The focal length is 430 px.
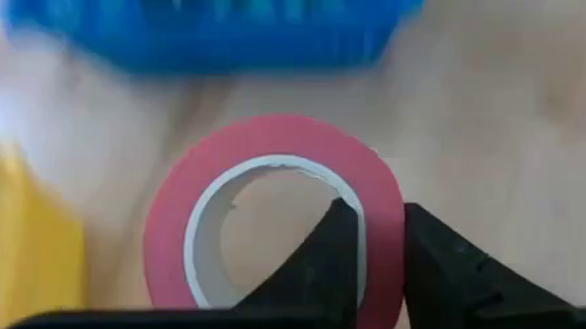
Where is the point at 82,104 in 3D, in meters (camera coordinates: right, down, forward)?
(-0.108, -0.031, 0.231)

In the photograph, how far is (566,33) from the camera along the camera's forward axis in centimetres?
21.5

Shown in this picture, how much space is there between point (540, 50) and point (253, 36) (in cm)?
15.2

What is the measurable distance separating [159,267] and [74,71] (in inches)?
7.04

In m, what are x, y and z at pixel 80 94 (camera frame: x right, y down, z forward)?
(-0.110, -0.037, 0.234)

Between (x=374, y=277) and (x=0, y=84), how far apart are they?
0.778 ft

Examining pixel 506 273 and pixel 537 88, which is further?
pixel 537 88

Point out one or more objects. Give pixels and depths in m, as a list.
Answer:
- pink tape roll [273,238]: 0.197 m

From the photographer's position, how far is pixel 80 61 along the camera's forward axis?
0.241 meters

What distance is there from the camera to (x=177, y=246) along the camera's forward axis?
10.1 cm

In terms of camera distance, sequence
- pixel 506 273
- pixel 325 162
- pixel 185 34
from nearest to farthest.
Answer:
pixel 506 273, pixel 325 162, pixel 185 34

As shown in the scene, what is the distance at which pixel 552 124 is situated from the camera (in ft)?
0.653

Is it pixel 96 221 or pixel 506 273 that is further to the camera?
pixel 96 221

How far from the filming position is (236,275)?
19.4 centimetres

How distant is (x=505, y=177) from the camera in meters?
0.194

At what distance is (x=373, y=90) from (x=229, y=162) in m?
0.134

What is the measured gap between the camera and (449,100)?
0.689ft

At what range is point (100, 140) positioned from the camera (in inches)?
8.80
